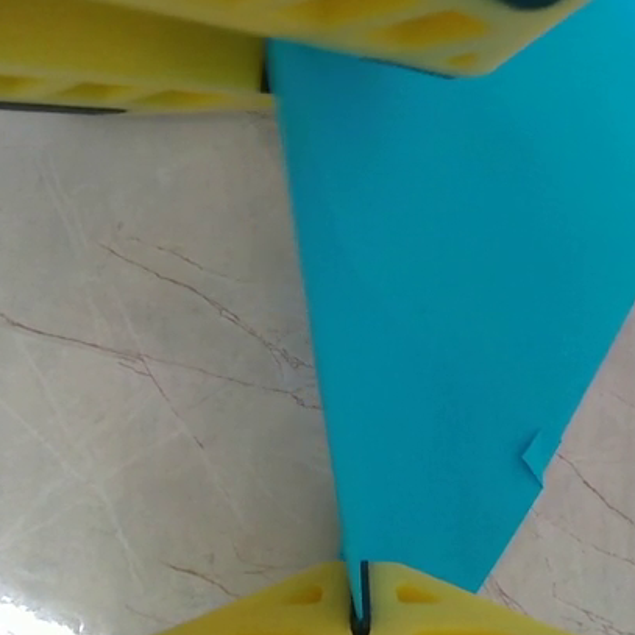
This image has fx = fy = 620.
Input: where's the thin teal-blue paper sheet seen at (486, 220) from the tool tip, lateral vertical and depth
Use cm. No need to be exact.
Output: You'd move 2 cm to the right, 5 cm up and 4 cm forward.
